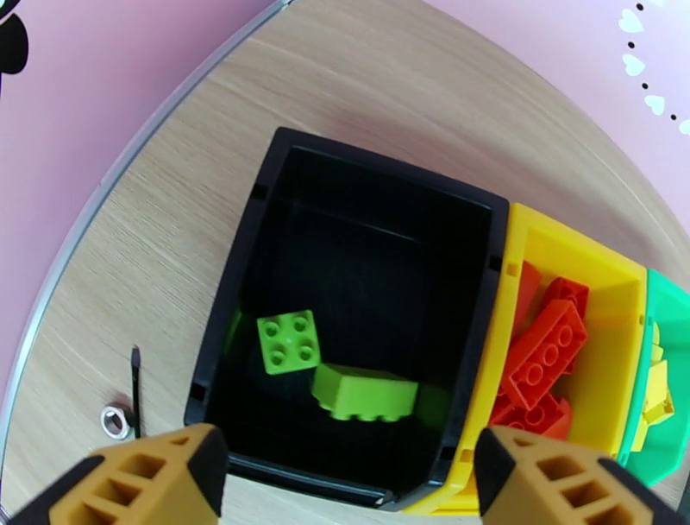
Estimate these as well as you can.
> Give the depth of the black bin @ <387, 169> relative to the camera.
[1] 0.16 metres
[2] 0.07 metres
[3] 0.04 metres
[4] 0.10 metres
[1]
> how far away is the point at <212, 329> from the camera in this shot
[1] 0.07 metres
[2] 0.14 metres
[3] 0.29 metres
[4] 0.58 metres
[2]
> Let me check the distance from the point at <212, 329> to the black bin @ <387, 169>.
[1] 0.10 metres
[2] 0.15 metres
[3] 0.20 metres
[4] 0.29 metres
[1]
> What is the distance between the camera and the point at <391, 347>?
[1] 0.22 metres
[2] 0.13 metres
[1]
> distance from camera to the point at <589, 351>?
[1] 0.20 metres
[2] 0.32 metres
[1]
